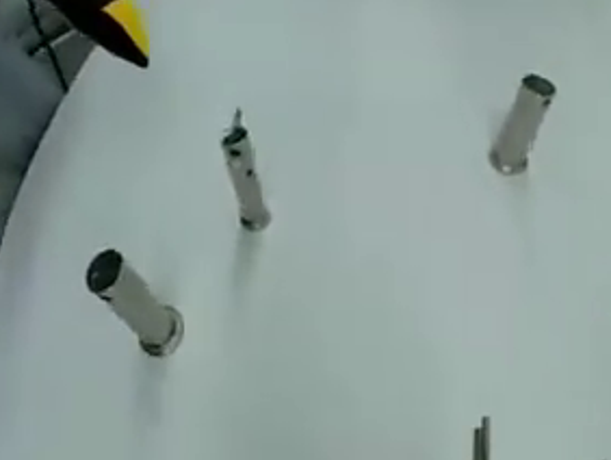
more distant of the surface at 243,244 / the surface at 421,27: The surface at 421,27
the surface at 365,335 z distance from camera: 21.8 cm
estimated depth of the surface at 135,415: 20.9 cm
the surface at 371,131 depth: 29.6 cm
